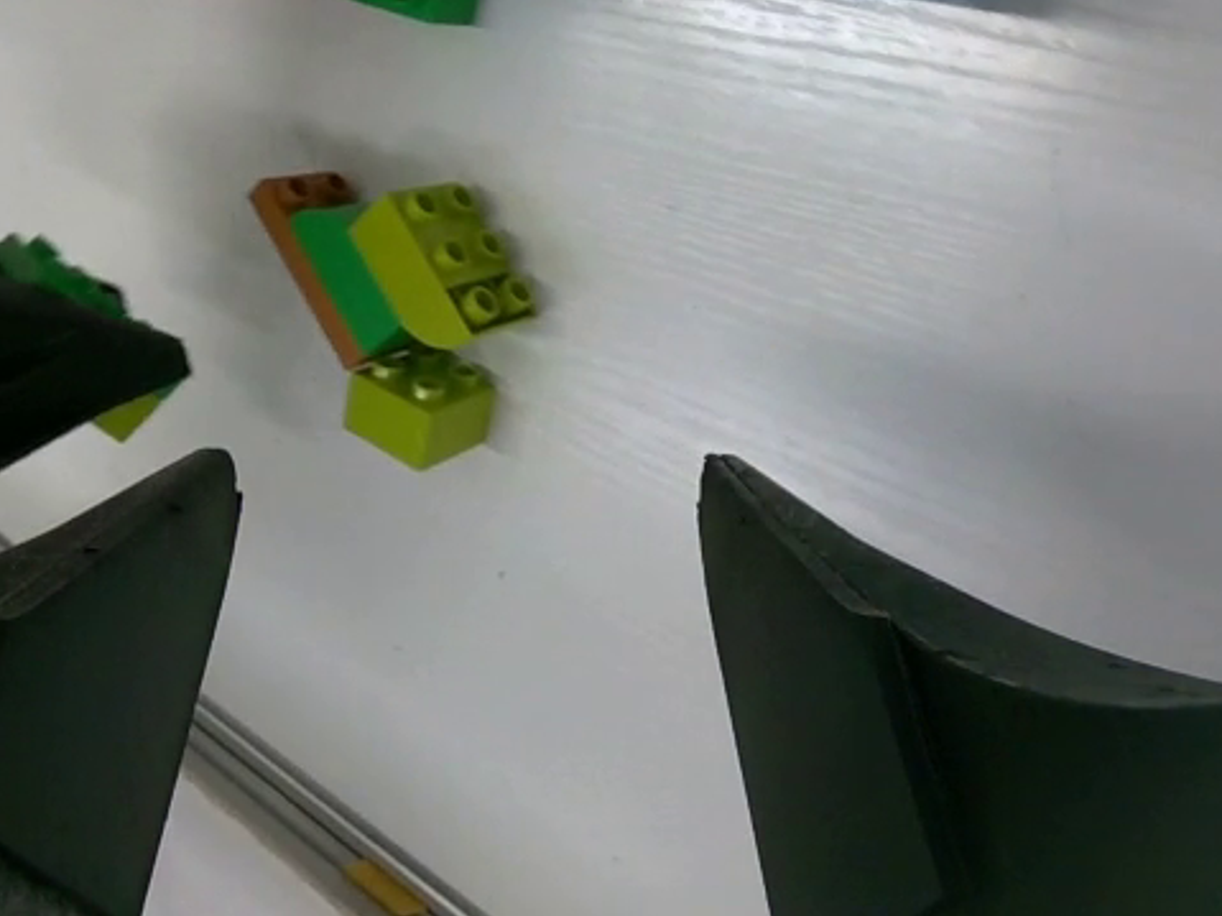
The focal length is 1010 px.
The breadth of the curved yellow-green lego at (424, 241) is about 0.036 meters.
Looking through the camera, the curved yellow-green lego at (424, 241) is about 0.270 meters away.
